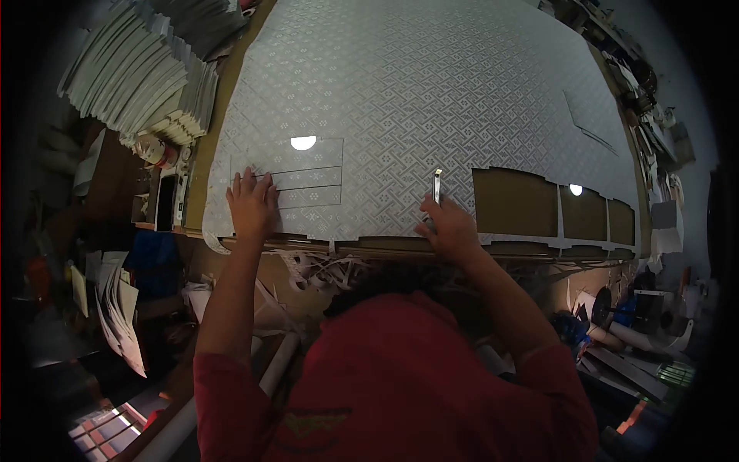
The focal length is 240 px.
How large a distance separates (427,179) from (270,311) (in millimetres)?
1292

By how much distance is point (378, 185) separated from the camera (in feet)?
1.545

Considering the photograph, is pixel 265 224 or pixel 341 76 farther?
pixel 341 76

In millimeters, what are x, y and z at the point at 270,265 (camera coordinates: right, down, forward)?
(-601, 251, 1387)

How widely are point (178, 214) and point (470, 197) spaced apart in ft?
2.375

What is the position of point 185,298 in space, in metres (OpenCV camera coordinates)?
(-1.290, 0.523, 1.269)

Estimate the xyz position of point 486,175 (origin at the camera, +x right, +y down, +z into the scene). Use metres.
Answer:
(0.266, -0.110, 0.468)

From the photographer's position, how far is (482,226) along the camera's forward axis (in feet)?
1.500

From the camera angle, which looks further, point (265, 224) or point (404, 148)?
point (404, 148)

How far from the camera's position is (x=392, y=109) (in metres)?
0.484

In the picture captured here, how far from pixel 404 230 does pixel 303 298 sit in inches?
40.67

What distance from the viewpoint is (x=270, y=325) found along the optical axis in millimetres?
1328

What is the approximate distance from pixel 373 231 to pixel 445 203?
148mm

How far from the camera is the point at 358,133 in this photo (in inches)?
18.93

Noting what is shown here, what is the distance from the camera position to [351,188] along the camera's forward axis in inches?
18.62

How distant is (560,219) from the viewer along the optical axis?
451mm

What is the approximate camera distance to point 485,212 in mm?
458

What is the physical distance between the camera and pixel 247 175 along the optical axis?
0.451m

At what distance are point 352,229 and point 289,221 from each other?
5.12 inches

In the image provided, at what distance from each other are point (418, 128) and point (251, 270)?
1.454 ft
